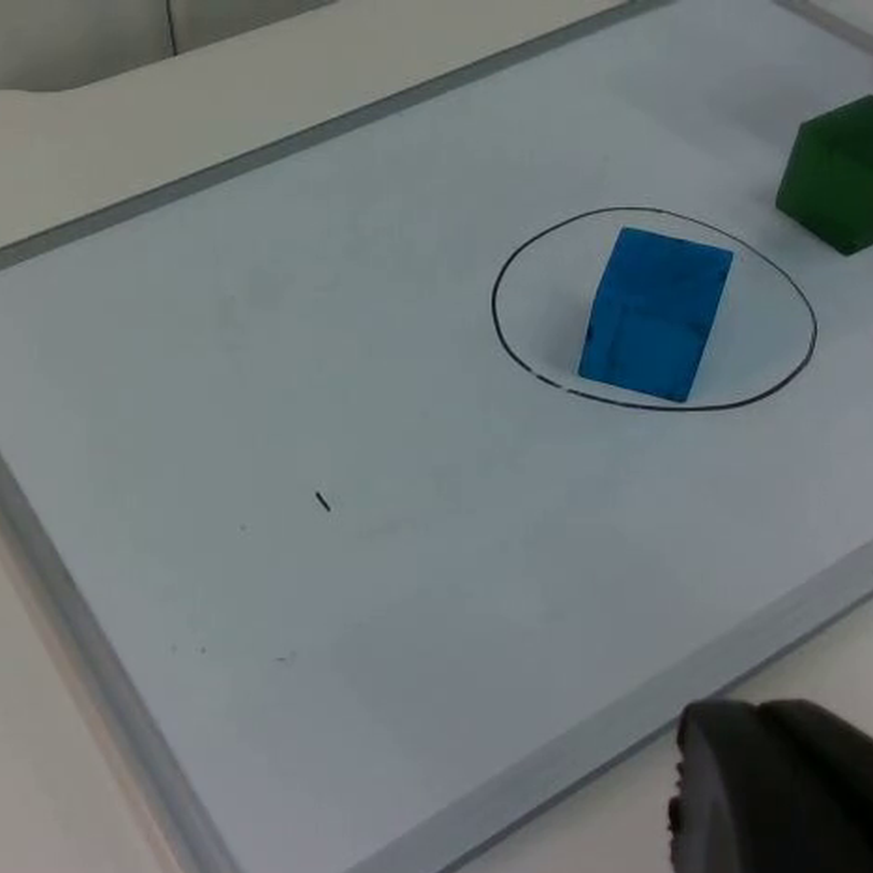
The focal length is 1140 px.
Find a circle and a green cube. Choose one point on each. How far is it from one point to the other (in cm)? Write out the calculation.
Circle: pixel (765, 335), depth ~ 53.6 cm
Green cube: pixel (840, 182), depth ~ 56.6 cm
Gap across the image ~ 9.2 cm
Depth gap = 56.6 - 53.6 = 3.0 cm
Distance = sqrt(gap across the image**2 + depth gap**2) = sqrt(9.2**2 + 3.0**2) = 9.7 cm
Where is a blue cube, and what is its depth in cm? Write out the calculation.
Location: (660, 290)
Edge pixels: (630, 388), (676, 238)
Size in pixels = sqrt((676 - 630)**2 + (388 - 238)**2) = 157 px
Real size ~ 6.7 cm
Distance from the camera = focal length * real size / size in pixels = 1140 * 6.7 / 157 = 48.6 cm
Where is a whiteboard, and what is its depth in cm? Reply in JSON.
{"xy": [382, 584], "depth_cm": 45.6}
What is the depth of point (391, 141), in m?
0.653
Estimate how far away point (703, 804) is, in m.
0.108
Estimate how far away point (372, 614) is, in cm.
44.7
